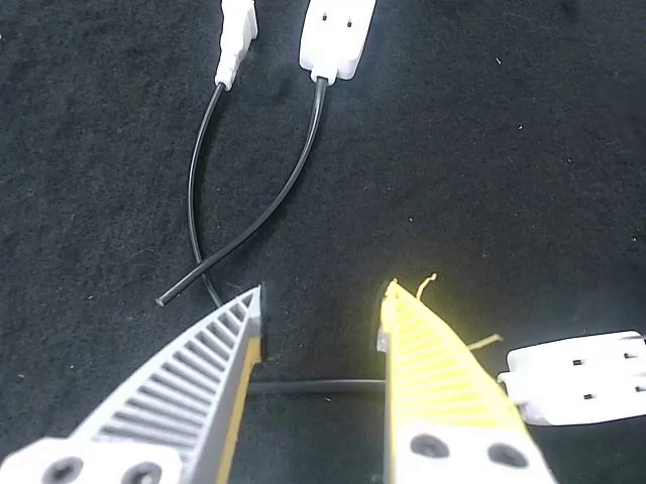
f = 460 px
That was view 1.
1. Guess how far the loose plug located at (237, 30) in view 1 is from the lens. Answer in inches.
8.9
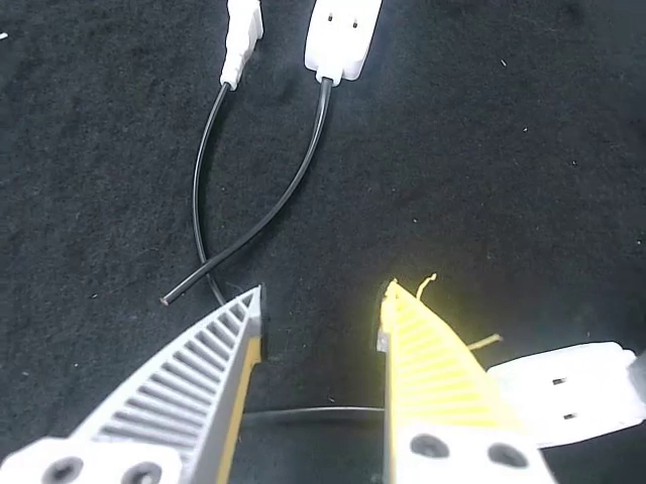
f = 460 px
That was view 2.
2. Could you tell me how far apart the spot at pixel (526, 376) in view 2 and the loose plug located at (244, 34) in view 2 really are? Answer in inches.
7.8
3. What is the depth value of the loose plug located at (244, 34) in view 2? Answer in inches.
8.9
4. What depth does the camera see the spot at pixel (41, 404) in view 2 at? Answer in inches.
6.5
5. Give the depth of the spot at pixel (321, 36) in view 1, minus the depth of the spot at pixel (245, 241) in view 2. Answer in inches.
1.3
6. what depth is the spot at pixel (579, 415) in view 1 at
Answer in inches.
6.4
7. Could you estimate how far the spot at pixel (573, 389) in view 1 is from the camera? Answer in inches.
6.5
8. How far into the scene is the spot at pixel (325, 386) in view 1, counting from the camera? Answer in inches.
6.9
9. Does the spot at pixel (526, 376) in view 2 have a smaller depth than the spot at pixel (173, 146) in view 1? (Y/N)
Y
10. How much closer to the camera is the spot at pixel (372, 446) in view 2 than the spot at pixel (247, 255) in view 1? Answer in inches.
1.1
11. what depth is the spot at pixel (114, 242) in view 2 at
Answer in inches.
7.6
